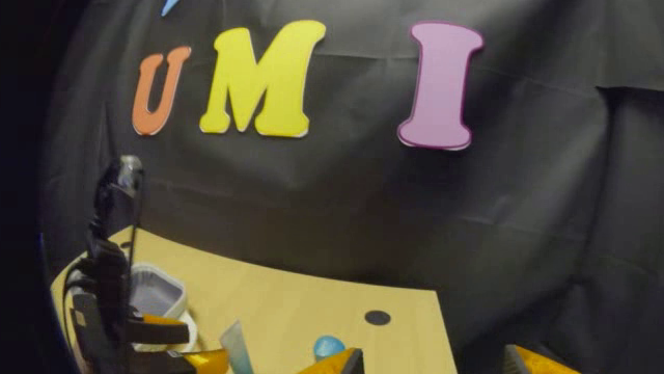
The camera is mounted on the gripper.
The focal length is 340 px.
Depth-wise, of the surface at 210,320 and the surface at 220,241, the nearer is the surface at 210,320.
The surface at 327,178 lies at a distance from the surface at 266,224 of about 218 mm.
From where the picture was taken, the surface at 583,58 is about 636 mm away.
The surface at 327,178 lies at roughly 787 mm from the camera.
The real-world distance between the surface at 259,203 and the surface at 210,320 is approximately 348 mm.
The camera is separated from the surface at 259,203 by 853 mm.
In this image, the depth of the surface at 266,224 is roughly 860 mm.
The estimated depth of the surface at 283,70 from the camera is 778 mm.
